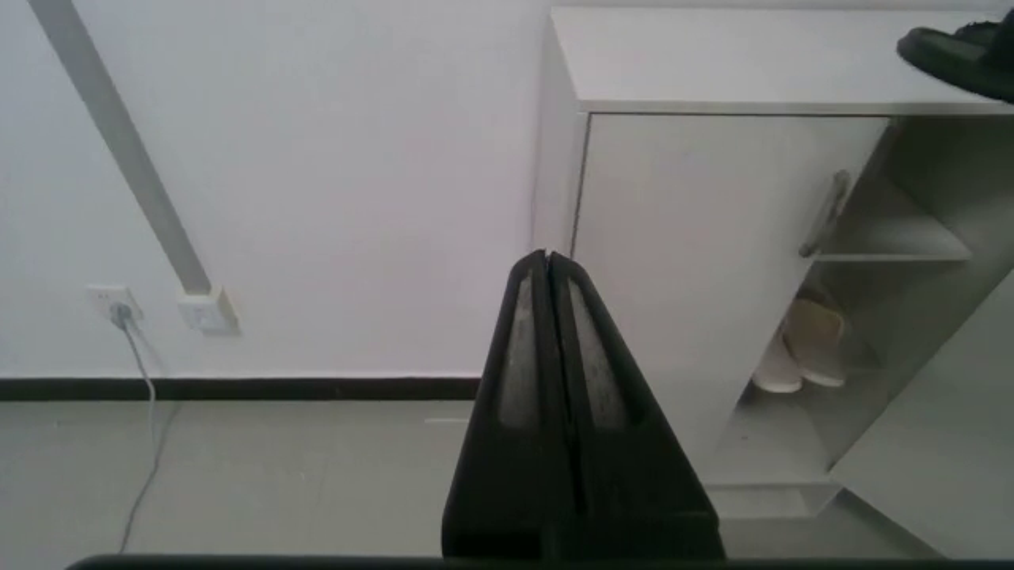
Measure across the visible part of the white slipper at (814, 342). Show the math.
Physical span: about 9.0 cm
Edges: (786, 344), (839, 342)
Span in the image = sqrt((839 - 786)^2 + (344 - 342)^2) = 53 px
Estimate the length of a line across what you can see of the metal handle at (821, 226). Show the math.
Physical span: about 9.8 cm
Edges: (808, 256), (847, 173)
Span in the image = sqrt((847 - 808)^2 + (256 - 173)^2) = 92 px
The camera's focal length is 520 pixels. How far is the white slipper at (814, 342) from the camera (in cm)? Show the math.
Distance from the camera = focal length * physical span / span in the image = 520 * 9.0 / 53 = 88.3 cm
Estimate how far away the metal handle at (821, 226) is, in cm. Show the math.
Distance from the camera = focal length * physical span / span in the image = 520 * 9.8 / 92 = 55.4 cm
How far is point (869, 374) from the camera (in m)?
0.887
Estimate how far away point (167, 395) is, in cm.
122.4
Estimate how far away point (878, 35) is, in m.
0.609
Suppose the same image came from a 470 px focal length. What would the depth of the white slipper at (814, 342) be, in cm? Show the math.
Distance from the camera = focal length * physical span / span in the image = 470 * 9.0 / 53 = 79.8 cm
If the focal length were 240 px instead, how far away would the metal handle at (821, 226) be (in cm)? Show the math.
Distance from the camera = focal length * physical span / span in the image = 240 * 9.8 / 92 = 25.6 cm
